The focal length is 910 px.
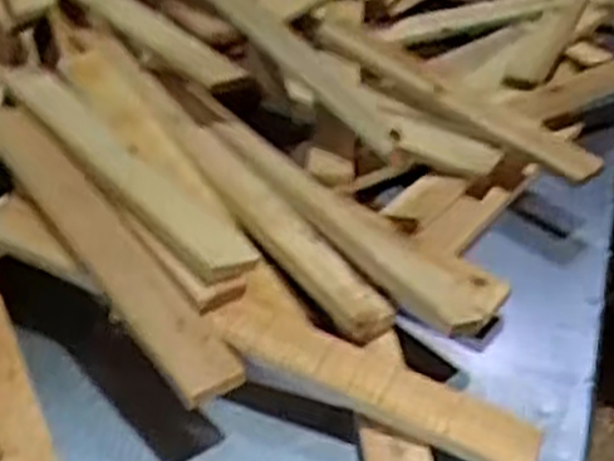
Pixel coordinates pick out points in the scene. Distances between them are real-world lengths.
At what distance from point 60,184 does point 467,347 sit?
1.345ft

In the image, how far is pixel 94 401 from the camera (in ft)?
2.496

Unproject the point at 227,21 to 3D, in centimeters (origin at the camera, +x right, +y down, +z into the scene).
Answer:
(-9.3, -24.6, 108.2)

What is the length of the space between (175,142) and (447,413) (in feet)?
1.386

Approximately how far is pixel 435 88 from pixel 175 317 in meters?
0.539

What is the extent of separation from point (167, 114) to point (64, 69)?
4.74 inches

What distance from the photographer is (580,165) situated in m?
0.999

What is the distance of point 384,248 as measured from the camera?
0.891 metres

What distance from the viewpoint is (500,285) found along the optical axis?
0.848m

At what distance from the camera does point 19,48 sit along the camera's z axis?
1.113m

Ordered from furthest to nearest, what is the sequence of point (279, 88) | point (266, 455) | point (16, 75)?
point (279, 88), point (16, 75), point (266, 455)

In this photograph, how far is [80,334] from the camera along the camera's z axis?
2.724ft

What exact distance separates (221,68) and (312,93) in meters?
0.148

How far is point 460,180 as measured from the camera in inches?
40.25

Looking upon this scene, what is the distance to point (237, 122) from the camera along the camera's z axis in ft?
3.434

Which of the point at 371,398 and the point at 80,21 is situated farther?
the point at 80,21

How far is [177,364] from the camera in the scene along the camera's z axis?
2.338 feet

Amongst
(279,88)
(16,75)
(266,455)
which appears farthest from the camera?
(279,88)

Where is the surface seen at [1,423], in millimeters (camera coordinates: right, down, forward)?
(-234, 148, 711)

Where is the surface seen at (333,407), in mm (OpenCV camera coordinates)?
(22, 145, 745)

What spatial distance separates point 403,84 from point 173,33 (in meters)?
0.297

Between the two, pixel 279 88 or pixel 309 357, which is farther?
pixel 279 88

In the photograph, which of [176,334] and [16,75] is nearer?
[176,334]
